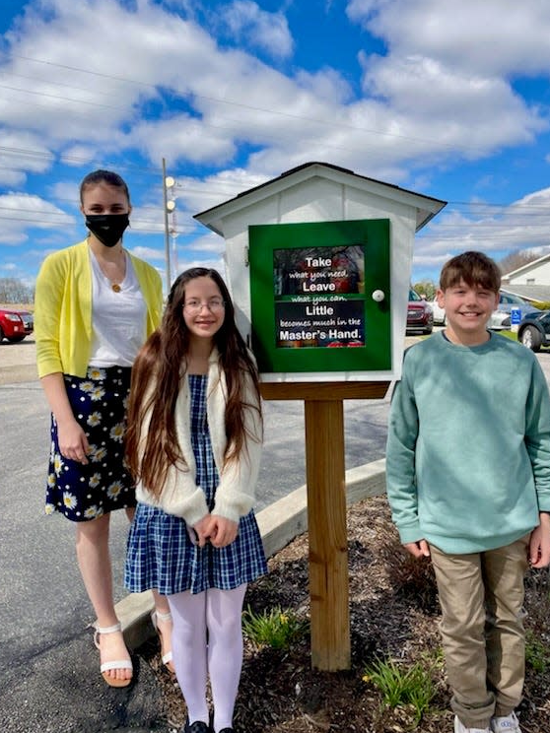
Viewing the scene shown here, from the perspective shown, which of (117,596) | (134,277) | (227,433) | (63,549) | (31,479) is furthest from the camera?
(31,479)

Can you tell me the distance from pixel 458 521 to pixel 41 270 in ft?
5.38

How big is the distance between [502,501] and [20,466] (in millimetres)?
4380

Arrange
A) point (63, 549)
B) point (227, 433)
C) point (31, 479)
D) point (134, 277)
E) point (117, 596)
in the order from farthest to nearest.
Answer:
point (31, 479) > point (63, 549) > point (117, 596) > point (134, 277) > point (227, 433)

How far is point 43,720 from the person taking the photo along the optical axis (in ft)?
6.44

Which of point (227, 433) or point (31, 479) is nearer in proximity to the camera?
point (227, 433)

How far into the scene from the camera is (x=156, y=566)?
1818 mm

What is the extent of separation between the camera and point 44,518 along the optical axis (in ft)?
12.3

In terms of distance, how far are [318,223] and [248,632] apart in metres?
1.68

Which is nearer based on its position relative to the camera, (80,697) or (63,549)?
(80,697)

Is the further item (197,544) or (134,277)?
(134,277)

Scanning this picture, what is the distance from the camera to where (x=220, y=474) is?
5.88ft

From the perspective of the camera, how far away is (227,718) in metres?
1.86

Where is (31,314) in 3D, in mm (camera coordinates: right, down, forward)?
(-8841, -1882, 20048)

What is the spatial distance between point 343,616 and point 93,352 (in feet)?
4.47

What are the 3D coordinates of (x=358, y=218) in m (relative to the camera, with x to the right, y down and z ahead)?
(0.28, -0.49, 1.84)

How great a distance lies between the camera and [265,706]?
6.63ft

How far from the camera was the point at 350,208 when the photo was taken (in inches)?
72.9

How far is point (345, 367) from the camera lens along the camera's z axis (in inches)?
75.2

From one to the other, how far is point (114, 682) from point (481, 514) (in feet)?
4.91

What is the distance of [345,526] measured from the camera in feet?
6.88

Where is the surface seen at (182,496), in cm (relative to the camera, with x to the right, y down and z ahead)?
(-29, 40, 173)

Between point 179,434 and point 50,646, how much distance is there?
1313mm
